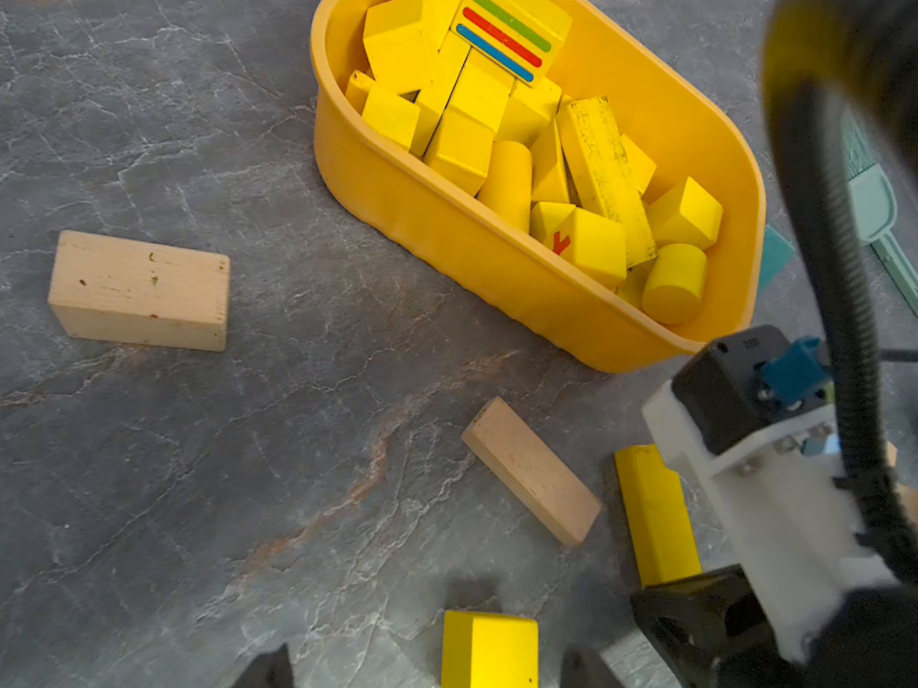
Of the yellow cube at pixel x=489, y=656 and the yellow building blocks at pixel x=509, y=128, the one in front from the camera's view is the yellow cube.
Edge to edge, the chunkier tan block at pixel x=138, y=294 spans 1.5 inches.
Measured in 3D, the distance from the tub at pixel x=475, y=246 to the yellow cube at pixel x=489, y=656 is 6.4 inches.
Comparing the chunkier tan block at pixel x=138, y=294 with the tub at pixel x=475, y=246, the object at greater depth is the tub.
